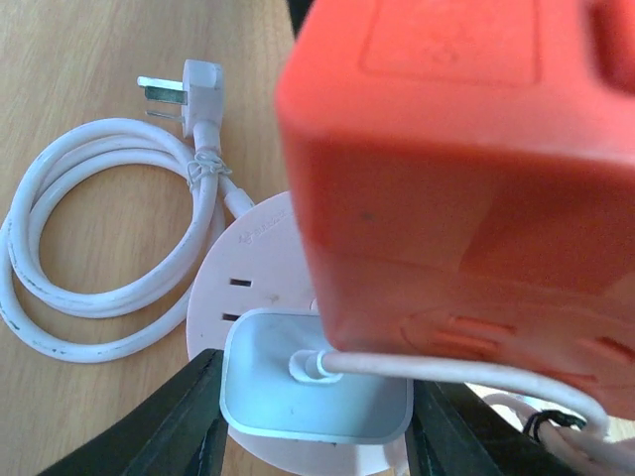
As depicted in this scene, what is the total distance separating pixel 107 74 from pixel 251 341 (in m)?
0.208

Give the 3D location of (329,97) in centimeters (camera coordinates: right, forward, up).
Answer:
(0.1, 2.7, 1.0)

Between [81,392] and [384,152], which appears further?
[81,392]

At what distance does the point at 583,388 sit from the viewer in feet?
0.227

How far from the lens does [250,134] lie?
202 millimetres

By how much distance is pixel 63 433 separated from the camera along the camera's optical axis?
14.5cm

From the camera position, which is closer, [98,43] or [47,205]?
[47,205]

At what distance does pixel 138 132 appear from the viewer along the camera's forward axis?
18.1 cm

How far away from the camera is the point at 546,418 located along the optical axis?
79mm

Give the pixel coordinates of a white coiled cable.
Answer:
(90, 249)

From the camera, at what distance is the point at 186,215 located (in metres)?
0.183

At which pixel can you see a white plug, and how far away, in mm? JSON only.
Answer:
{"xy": [299, 417], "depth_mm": 82}

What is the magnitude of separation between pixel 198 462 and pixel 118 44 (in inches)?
10.03

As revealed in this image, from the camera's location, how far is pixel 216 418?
6.2 cm

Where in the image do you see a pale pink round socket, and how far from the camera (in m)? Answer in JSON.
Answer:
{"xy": [253, 249], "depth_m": 0.145}

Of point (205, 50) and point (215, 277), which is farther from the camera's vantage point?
point (205, 50)

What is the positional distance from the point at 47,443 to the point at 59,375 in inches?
0.95

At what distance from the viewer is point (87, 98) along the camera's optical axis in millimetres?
215

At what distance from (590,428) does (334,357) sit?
49mm

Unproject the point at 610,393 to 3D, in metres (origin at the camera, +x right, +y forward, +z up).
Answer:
(0.052, 0.068, -0.028)
